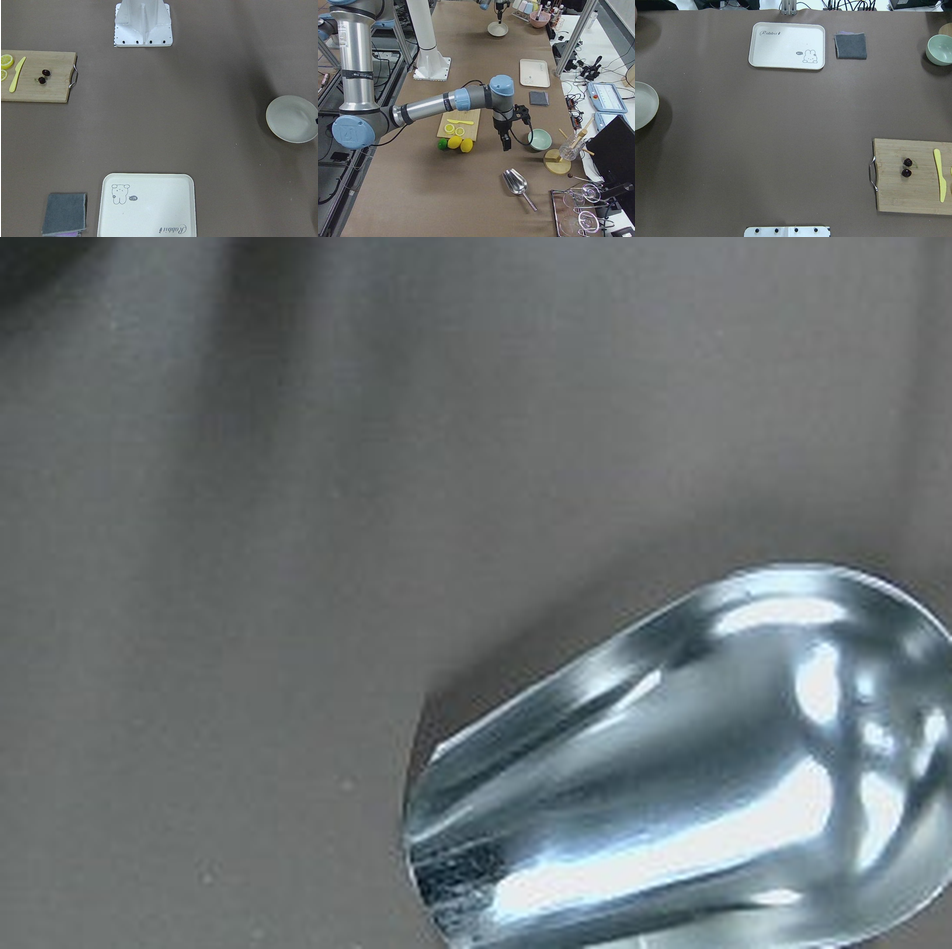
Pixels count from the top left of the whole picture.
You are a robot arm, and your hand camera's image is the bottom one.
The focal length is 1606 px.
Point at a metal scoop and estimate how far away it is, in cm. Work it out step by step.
Pixel: (703, 794)
Edges: (819, 570), (906, 920)
Size in pixels = √((906 - 819)² + (920 - 570)²) = 361 px
Actual size ≈ 9.2 cm
Depth = focal length × actual size / size in pixels = 1606 × 9.2 / 361 = 40.9 cm
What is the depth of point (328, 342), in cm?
42.9
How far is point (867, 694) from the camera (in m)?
0.416
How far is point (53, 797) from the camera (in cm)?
40.6
